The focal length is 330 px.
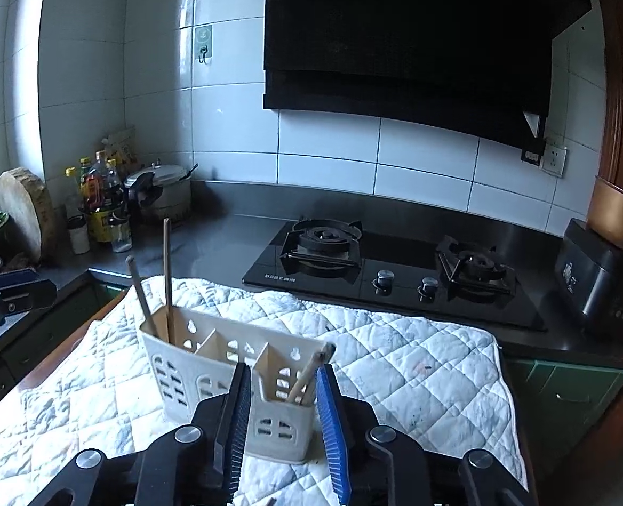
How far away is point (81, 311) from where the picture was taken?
70.9cm

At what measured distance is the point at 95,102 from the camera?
914 mm

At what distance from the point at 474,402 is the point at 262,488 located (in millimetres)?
321

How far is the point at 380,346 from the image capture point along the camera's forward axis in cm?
51.4

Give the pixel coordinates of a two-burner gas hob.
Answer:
[393,269]

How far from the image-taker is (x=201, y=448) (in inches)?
2.70

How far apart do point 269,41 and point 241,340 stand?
0.890 m

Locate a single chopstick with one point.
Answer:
(308, 371)

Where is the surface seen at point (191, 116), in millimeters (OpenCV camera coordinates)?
(-414, -503, 1056)

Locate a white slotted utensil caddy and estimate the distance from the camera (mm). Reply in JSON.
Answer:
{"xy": [175, 371], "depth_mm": 293}

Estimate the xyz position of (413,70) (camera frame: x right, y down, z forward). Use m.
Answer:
(0.295, -0.522, 0.800)

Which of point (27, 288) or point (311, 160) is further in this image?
point (311, 160)

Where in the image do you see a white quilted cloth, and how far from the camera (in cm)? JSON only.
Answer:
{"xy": [415, 355], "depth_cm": 49.5}

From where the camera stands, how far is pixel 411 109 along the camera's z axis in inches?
34.23

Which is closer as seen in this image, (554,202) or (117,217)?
(117,217)

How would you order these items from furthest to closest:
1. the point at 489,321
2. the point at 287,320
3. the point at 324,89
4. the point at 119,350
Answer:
the point at 324,89 > the point at 489,321 > the point at 287,320 > the point at 119,350

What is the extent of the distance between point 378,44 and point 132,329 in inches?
36.54

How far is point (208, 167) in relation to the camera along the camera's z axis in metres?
1.126

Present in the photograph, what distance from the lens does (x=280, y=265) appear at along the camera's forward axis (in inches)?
31.28

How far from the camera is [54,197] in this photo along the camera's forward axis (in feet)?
2.650

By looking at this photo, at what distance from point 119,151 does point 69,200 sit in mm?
315
